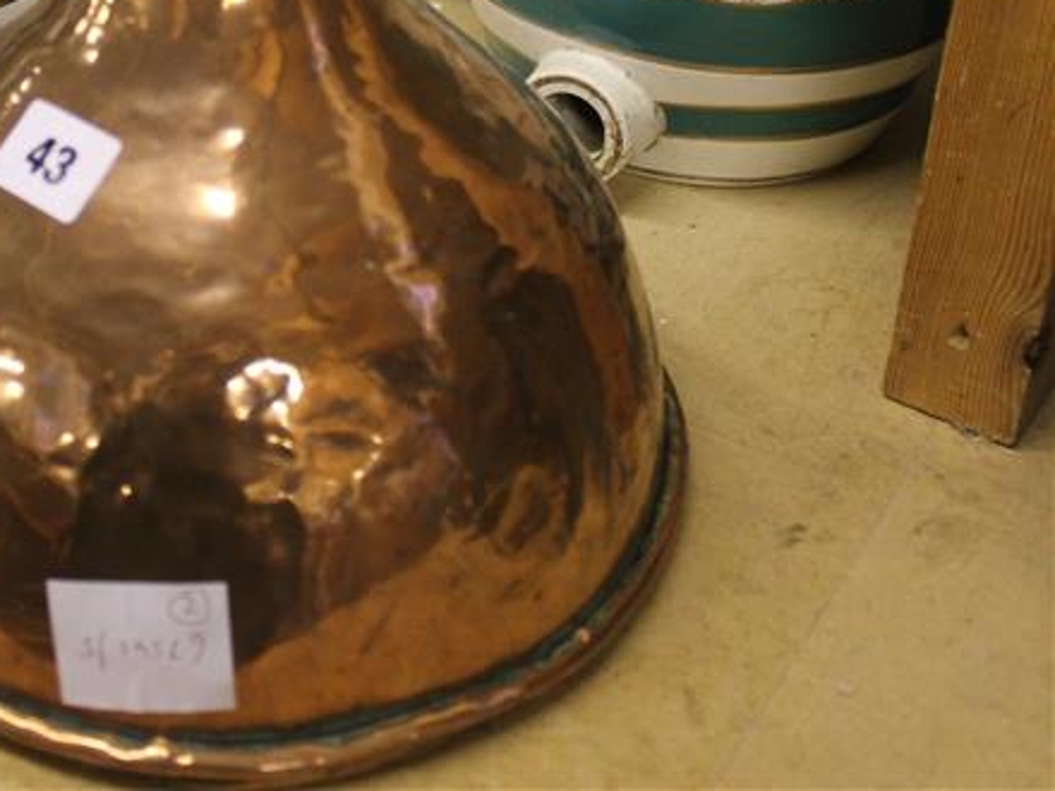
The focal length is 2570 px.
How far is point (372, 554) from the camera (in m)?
0.731
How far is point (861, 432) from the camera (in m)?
0.916
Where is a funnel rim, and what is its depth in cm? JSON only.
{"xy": [236, 744], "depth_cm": 74.6}
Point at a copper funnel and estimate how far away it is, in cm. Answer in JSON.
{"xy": [228, 300], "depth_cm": 72.7}
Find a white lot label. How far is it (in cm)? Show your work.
Location: (142, 645)
Edges: (53, 631), (233, 660)
Span in the image = √((233 - 53)² + (660 - 631)²) = 182 px
Actual span ≈ 5.2 cm
Depth = focal length · actual span / span in the image = 2570 · 5.2 / 182 = 73.4 cm
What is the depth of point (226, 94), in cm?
74.9
